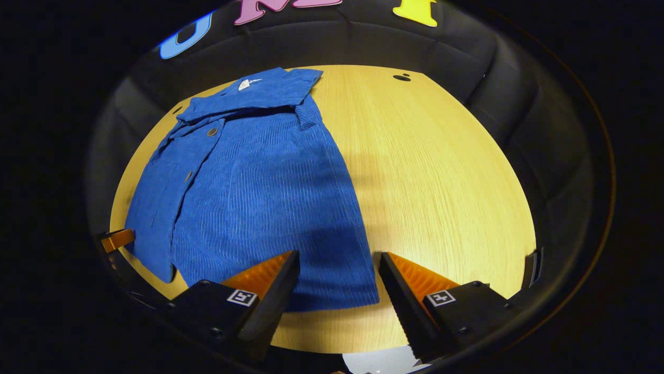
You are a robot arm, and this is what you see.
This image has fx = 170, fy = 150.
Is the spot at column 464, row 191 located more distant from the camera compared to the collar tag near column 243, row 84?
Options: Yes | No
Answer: No
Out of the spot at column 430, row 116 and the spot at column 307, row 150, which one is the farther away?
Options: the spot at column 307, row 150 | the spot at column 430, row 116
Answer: the spot at column 430, row 116
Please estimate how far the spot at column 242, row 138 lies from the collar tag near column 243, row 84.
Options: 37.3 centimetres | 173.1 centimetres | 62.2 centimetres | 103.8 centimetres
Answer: 37.3 centimetres
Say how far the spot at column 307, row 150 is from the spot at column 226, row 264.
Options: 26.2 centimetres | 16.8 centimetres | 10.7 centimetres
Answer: 16.8 centimetres
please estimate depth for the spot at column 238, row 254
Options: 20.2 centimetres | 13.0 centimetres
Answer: 13.0 centimetres
